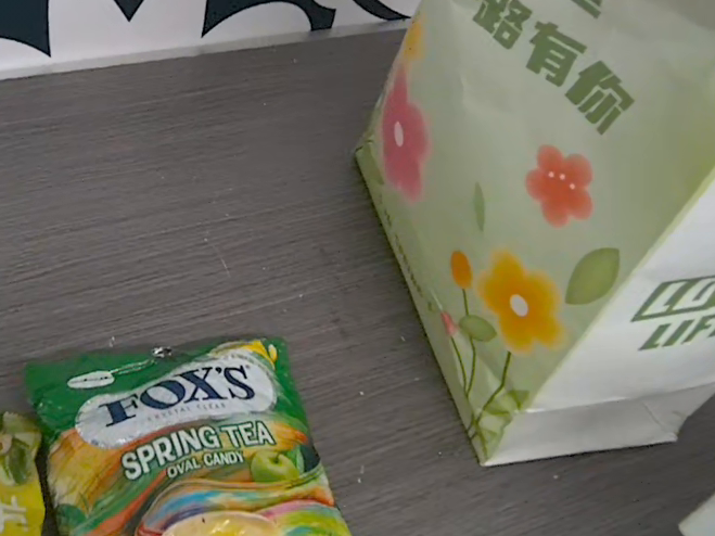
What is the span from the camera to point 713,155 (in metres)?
0.256

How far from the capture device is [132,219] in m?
0.420

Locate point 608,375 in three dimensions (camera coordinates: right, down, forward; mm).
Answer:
(100, 42, 354)

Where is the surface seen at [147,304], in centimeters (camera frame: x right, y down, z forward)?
(-11.6, 1.9, 38.9)

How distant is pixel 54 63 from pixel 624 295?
0.410m

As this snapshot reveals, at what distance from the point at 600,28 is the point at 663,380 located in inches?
6.65

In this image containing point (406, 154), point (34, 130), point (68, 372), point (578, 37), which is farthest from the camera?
point (34, 130)

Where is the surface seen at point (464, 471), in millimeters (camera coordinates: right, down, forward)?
(48, 93, 394)

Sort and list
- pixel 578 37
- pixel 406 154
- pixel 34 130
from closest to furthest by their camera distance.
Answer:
1. pixel 578 37
2. pixel 406 154
3. pixel 34 130

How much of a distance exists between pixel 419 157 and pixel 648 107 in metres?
0.123

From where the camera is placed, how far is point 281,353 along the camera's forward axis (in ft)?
1.246

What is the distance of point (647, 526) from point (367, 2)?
413mm

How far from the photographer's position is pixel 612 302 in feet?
0.997

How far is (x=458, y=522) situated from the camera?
0.377 metres

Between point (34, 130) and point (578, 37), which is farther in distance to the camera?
point (34, 130)

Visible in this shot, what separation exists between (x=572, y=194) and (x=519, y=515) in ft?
0.536

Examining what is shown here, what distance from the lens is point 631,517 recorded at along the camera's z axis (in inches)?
16.11

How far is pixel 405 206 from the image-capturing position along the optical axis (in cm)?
40.0

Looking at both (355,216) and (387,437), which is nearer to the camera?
(387,437)

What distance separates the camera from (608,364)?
1.127 ft

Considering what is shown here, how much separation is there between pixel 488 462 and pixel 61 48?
385mm

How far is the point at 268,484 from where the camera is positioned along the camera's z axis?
0.315 metres

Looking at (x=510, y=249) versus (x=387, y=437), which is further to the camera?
(x=387, y=437)
